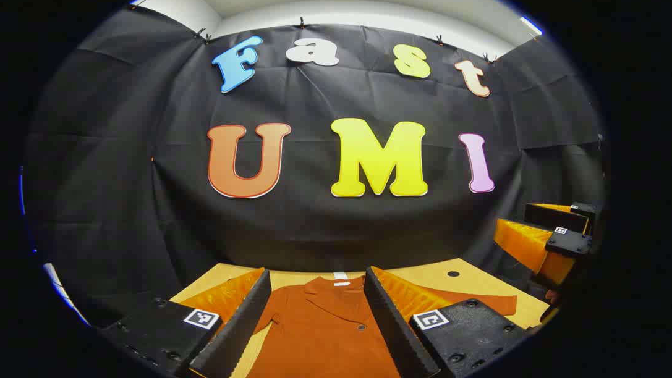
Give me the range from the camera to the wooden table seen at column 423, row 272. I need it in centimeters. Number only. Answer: 68.1
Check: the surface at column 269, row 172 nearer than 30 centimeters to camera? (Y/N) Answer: N
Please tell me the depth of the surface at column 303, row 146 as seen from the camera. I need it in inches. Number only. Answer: 25.8
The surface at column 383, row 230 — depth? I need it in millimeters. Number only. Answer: 674
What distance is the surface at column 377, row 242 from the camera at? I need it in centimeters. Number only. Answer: 68.8
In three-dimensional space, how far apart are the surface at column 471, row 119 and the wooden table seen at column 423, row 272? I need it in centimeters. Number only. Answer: 79.0
